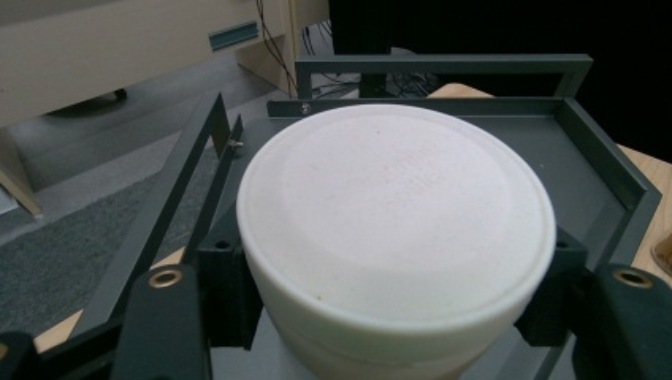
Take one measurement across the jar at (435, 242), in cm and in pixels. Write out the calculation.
Physical size: about 5.5 cm
Opposite edges: (243, 242), (555, 242)
Size in the image = 555 - 243 = 312 px
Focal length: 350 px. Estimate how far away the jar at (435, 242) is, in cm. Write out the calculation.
Depth = focal length * physical size / size in the image = 350 * 5.5 / 312 = 6.2 cm
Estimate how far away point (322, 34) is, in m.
2.01
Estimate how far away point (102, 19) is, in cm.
109.7
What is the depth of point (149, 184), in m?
1.36
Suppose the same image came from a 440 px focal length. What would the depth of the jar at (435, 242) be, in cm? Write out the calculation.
Depth = focal length * physical size / size in the image = 440 * 5.5 / 312 = 7.8 cm
